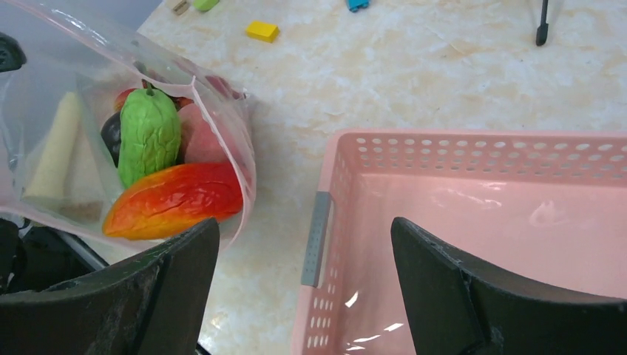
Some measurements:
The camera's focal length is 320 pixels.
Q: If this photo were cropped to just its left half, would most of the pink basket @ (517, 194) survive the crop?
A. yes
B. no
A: B
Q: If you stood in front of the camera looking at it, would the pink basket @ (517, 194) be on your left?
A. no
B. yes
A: B
